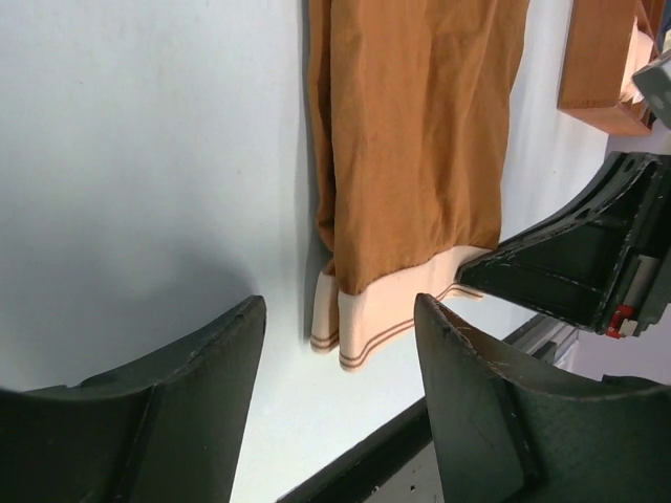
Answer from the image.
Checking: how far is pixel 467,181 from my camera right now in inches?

approximately 9.9 in

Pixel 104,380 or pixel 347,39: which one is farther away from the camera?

pixel 347,39

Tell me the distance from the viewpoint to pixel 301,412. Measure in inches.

approximately 7.1 in

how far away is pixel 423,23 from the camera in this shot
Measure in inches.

approximately 7.7 in

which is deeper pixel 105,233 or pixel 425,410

pixel 425,410

